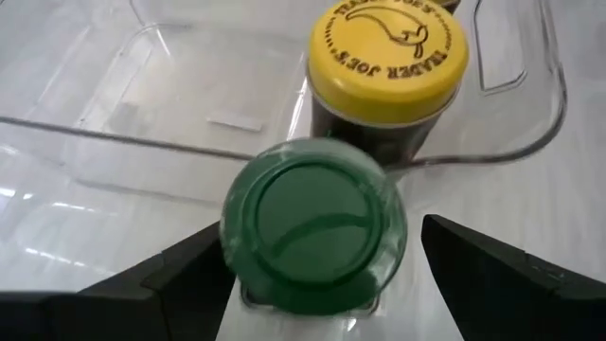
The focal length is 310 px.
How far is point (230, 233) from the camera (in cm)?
7.5
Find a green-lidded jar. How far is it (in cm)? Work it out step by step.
Position in the image: (312, 225)
Edges: (220, 224), (406, 228)
Apparent span = sqrt((406 - 220)^2 + (228 - 224)^2) = 186 px
Physical span: about 4.6 cm
Depth = focal length * physical span / apparent span = 310 * 4.6 / 186 = 7.7 cm
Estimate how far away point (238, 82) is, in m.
0.231
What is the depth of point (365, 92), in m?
0.085
